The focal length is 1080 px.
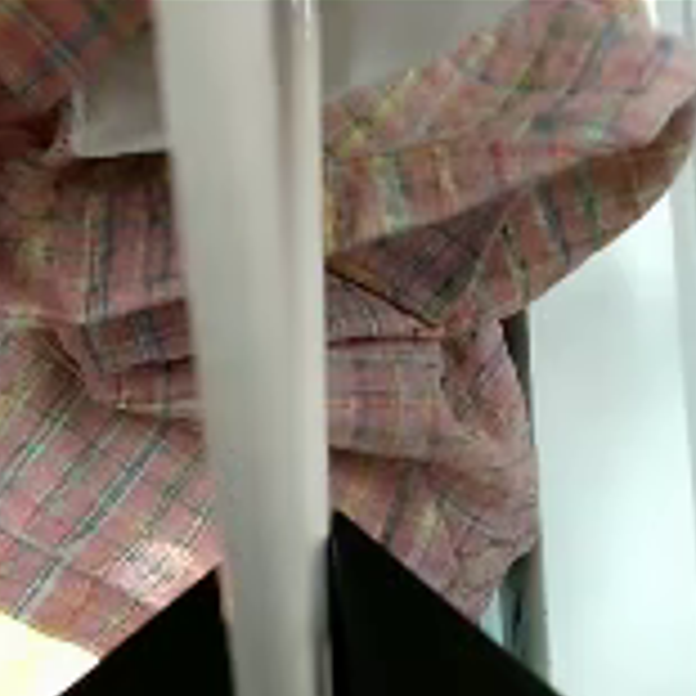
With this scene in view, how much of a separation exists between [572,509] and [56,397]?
0.587 ft

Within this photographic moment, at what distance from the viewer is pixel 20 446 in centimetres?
26.3

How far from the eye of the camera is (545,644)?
0.35m

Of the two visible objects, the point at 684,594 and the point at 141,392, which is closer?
the point at 141,392

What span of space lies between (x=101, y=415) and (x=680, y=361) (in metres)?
0.21

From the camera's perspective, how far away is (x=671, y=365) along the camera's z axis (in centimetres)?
38.2

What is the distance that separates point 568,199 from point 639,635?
0.16 m

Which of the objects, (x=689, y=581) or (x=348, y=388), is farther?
(x=689, y=581)

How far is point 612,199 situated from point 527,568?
0.12m

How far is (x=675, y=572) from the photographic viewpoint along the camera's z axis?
37.1 cm

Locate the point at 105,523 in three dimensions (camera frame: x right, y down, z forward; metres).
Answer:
(-0.061, 0.044, 0.266)

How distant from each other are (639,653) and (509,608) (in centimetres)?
5.1

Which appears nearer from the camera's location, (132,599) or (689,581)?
(132,599)

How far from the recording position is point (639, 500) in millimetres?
370

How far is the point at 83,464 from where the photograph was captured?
26.7cm

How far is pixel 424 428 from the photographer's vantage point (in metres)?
0.27

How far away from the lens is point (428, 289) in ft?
0.92

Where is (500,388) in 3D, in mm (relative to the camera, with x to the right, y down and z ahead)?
(42, 11, 300)

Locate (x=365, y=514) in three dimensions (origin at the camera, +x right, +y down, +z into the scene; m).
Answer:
(0.005, 0.046, 0.296)

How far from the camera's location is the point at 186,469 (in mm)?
275
